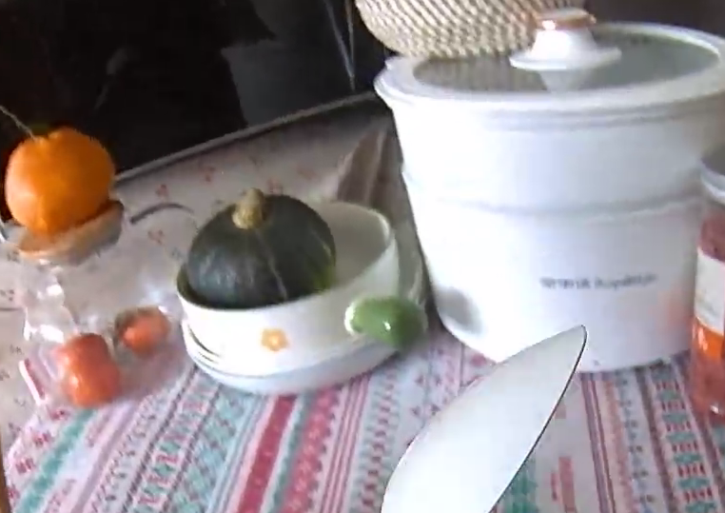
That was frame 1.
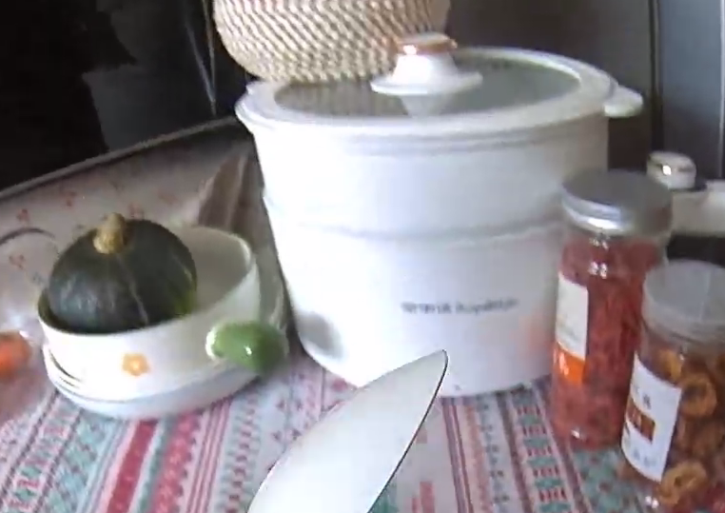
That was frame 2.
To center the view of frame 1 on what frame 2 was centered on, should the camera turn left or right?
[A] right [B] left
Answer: A
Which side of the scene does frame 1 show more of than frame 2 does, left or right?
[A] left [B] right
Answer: A
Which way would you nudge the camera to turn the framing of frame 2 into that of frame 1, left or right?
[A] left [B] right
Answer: A
